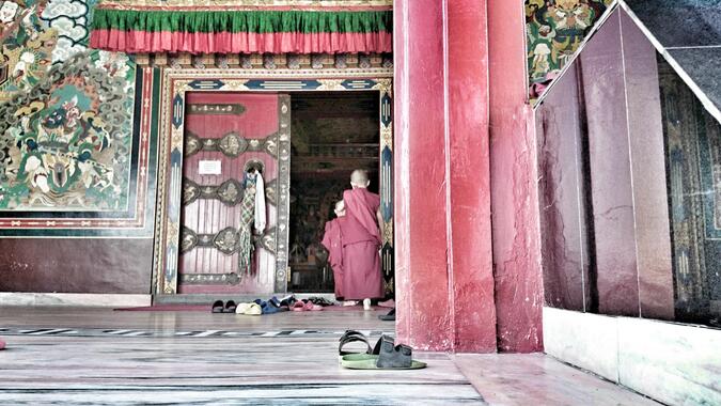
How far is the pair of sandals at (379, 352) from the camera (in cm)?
123.3
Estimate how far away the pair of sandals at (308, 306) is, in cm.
451.6
